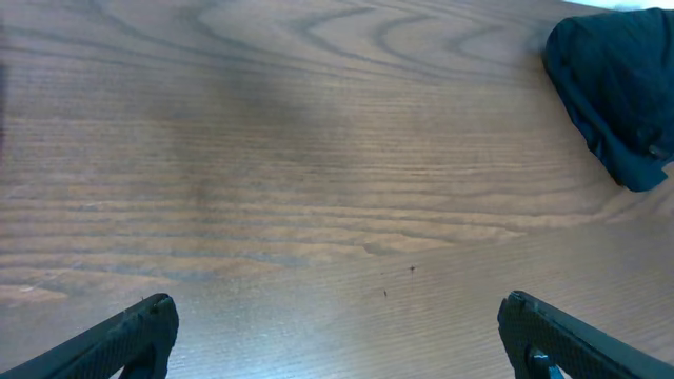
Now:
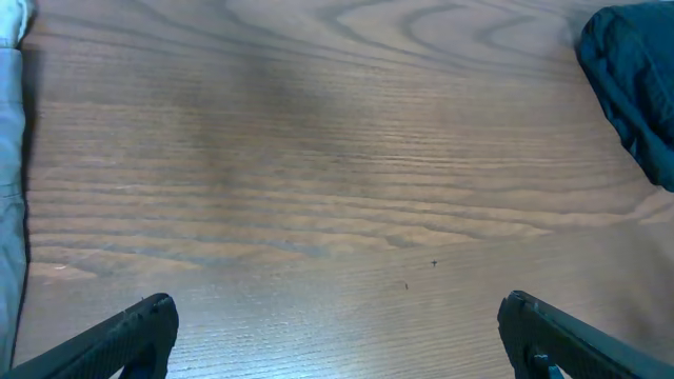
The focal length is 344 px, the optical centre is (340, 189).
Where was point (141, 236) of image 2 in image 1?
[114, 253]
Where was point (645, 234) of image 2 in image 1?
[611, 233]
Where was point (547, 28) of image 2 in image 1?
[514, 38]
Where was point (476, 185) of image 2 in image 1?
[451, 191]
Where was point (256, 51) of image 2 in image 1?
[230, 63]
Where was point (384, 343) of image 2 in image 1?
[365, 351]
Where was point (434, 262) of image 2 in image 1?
[412, 268]
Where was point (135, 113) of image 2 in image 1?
[105, 127]
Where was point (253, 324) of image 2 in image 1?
[231, 338]
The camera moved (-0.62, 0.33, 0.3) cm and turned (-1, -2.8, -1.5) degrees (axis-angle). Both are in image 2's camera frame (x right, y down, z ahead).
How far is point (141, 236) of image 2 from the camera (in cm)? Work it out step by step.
Match in image 1: (114, 253)
Lens distortion: small
With the camera's turn undone = (114, 253) rotated by (1, 2.8, 1.5) degrees = (136, 239)
Shift in x = 136 − 141 = -5 px, too small to triangulate
Depth by eye ≈ 27.1 cm
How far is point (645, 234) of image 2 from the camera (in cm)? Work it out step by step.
Match in image 1: (611, 233)
Lens distortion: small
With the camera's turn undone = (611, 233) rotated by (1, 2.8, 1.5) degrees = (637, 236)
Shift in x = 637 − 645 = -8 px, too small to triangulate
Depth by eye ≈ 43.4 cm
